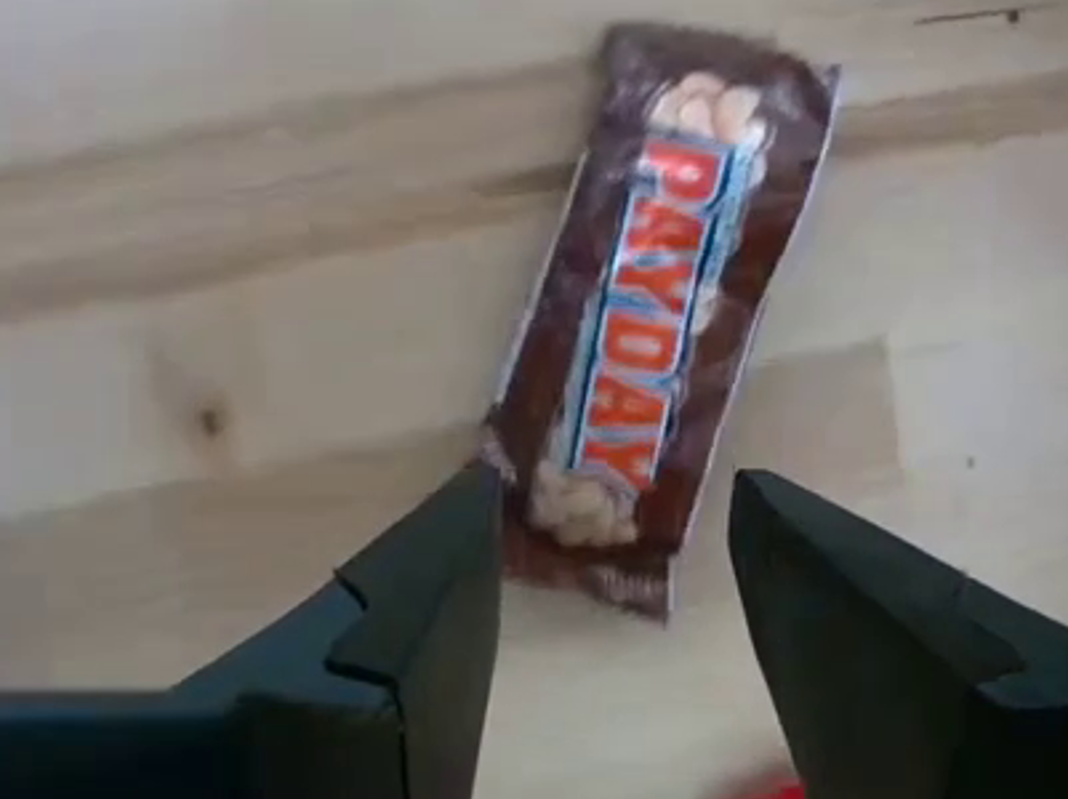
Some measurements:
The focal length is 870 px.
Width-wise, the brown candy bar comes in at 35 millimeters.
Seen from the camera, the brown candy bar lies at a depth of 135 millimeters.
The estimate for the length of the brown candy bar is 95 millimeters.
